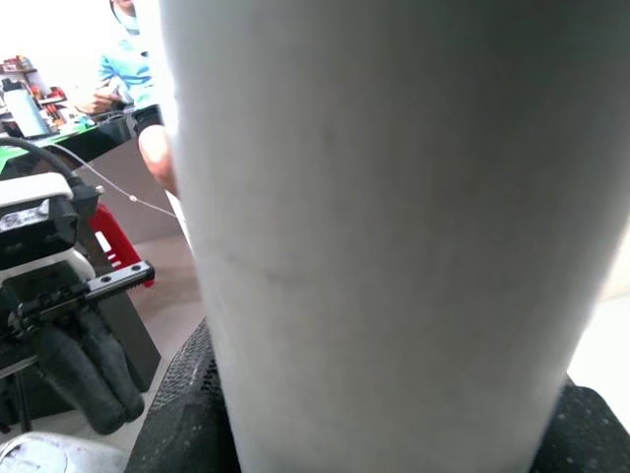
Query: What's the distance from my viewpoint to the white leg @ (x=395, y=237)? In cm, please.
Result: 4.5 centimetres
Query: Measure how far the white leg @ (x=395, y=237) and pixel (x=384, y=190) are from each other. In cm, please.
Result: 0.6 centimetres
Query: From this vantage point, how far off is pixel (x=43, y=243)? In cm, please.
Result: 20.1 centimetres
Query: Quick one: depth of pixel (x=384, y=190)? In cm, please.
Result: 4.3 centimetres
Query: How much farther than pixel (x=223, y=54) is pixel (x=27, y=324) from the camera? In cm, please.
Result: 16.6 centimetres
Query: What's the depth of pixel (x=462, y=119) in this frame? In cm, please.
Result: 4.0 centimetres
Query: I'd like to know the distance between pixel (x=27, y=324) and pixel (x=462, y=119). In cm, please.
Result: 24.3 centimetres
